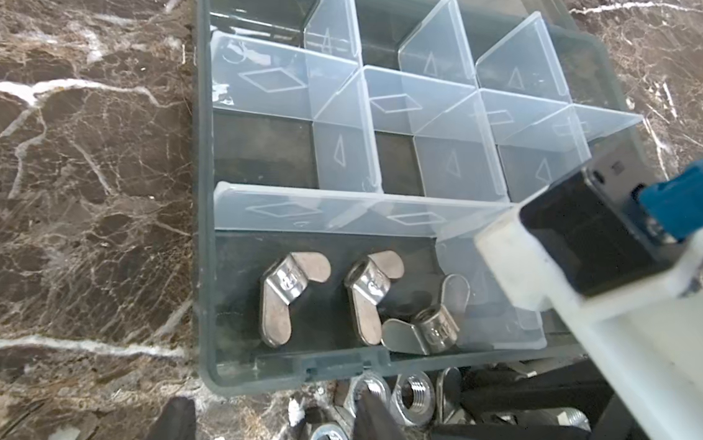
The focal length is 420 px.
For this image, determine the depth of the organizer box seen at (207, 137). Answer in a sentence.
The camera is separated from the organizer box seen at (207, 137) by 6.5 inches.
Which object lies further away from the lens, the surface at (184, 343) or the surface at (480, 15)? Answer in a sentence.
Ranking the surface at (184, 343) and the surface at (480, 15) by depth, the farther comes out as the surface at (480, 15).
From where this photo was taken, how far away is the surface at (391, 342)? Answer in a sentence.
The camera is separated from the surface at (391, 342) by 8.9 inches.
